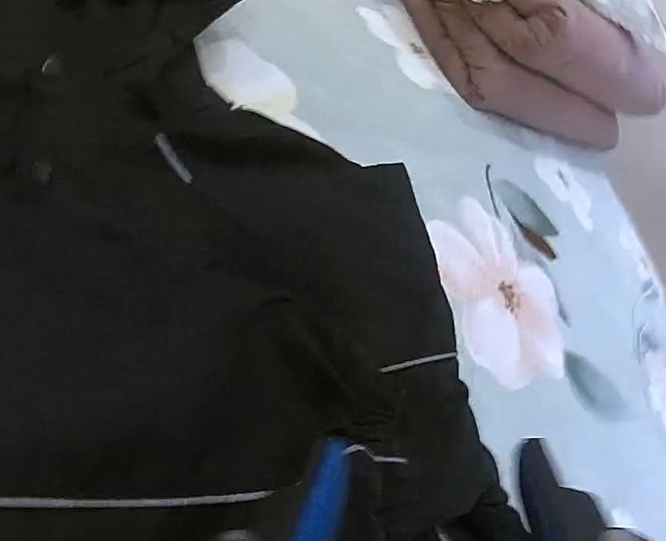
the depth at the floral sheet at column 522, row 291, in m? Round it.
0.47
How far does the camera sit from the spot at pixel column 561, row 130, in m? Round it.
0.79
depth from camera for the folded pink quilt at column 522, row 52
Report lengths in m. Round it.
0.59
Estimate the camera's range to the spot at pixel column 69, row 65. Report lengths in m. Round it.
0.24
